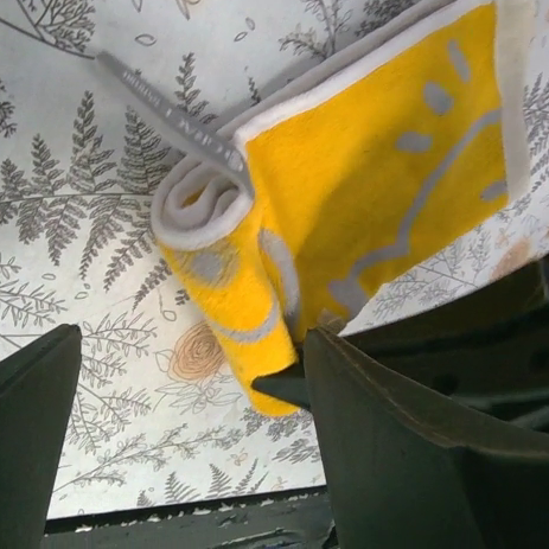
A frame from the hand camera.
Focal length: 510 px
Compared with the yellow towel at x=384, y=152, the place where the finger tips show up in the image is lower.
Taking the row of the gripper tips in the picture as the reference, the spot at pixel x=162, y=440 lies below it.
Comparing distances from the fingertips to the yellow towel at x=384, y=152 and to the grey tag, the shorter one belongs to the grey tag.
